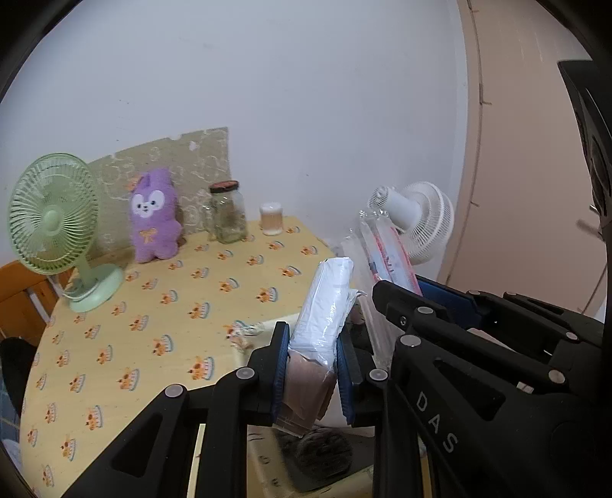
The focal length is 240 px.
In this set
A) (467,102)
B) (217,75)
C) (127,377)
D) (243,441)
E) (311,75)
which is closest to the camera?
(243,441)

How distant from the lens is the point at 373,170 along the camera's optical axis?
0.759 meters

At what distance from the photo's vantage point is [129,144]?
405mm

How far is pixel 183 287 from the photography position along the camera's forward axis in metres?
0.403

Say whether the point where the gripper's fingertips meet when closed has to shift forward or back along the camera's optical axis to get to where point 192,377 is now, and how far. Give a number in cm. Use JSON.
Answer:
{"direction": "forward", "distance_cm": 11.8}

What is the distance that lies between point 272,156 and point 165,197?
1.009 ft

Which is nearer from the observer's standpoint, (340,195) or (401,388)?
(401,388)

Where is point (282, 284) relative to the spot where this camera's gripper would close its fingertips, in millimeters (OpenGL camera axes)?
(-46, 7, -284)

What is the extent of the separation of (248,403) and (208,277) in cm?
40.5

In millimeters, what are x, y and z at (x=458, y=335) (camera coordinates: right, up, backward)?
(52, -23, -67)

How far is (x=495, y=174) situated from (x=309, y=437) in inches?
45.66

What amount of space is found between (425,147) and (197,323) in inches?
39.28

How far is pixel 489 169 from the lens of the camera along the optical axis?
0.762 metres

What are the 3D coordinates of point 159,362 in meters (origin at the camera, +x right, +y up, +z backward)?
(-0.207, -0.131, -0.260)

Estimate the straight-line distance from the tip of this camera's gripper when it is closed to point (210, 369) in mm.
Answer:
205

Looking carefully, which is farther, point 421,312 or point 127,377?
point 127,377

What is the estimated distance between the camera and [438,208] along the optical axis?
61.8 cm

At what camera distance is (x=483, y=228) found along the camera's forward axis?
88.4cm

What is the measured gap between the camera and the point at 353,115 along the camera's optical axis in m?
0.626

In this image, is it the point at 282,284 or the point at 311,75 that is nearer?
the point at 282,284

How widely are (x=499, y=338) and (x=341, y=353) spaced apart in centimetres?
8.4

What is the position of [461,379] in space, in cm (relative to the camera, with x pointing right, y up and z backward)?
(4.5, -3.3, -5.3)

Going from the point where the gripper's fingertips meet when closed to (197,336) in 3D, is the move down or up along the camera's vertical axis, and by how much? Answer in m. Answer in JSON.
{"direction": "down", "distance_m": 0.066}

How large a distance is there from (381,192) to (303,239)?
298 mm

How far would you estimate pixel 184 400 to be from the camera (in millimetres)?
60

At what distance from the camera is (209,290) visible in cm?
39.6

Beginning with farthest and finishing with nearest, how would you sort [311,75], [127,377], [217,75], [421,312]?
[311,75] > [217,75] > [127,377] > [421,312]
